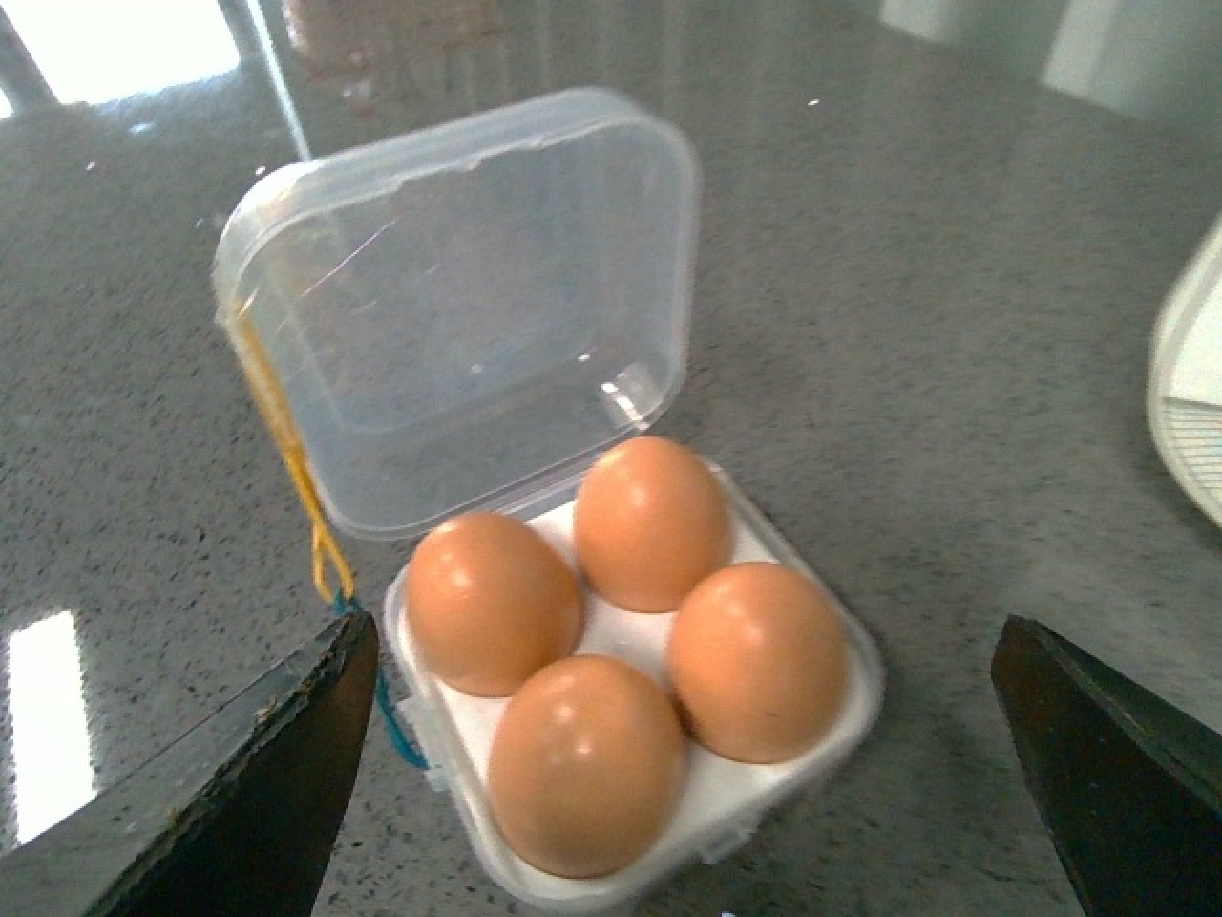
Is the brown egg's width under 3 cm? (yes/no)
no
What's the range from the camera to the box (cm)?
~17 cm
